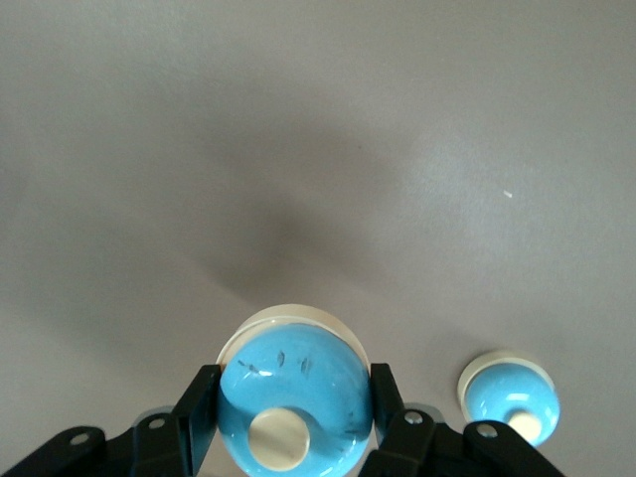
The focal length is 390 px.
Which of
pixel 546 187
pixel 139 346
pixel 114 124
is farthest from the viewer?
pixel 139 346

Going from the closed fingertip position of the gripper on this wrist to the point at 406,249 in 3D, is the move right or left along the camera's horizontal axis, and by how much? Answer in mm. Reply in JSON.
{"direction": "right", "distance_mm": 72}

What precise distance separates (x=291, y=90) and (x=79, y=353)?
0.277 meters

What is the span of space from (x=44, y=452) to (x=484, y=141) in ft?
0.867

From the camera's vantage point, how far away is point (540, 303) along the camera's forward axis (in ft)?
0.874

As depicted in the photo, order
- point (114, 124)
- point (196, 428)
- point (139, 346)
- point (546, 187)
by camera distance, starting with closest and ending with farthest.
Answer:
point (196, 428) < point (546, 187) < point (114, 124) < point (139, 346)

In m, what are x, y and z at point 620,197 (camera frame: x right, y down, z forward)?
(0.195, -0.028, 0.247)

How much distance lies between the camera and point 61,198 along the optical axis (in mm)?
297

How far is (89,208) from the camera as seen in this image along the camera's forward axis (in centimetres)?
29.5

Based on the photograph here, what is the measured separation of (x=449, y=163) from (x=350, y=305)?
4.78 inches

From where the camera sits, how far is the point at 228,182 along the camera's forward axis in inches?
10.93

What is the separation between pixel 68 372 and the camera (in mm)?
327

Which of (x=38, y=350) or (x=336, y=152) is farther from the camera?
(x=38, y=350)

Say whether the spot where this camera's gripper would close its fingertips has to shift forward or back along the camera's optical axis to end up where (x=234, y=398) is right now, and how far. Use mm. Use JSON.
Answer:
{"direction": "back", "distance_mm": 34}

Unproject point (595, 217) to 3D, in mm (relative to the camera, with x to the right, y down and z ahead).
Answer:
(182, -15, 251)

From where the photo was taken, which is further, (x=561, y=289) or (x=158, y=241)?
(x=158, y=241)

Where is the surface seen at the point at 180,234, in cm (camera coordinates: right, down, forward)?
(-10.6, -0.5, 29.0)

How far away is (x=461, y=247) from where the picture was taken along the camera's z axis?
266mm

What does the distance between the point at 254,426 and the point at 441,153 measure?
0.674 ft

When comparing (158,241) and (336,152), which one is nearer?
(336,152)

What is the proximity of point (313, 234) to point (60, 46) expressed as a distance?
8.95 inches

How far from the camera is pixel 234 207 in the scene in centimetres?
28.1

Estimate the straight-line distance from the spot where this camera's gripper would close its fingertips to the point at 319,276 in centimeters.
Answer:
12.4

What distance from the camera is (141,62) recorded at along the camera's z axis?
10.61 inches

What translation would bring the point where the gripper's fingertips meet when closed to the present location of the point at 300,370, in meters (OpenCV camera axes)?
(0.004, -0.017, -0.037)

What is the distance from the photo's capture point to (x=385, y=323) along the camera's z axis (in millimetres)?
283

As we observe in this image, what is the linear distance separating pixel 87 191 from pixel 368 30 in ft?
0.773
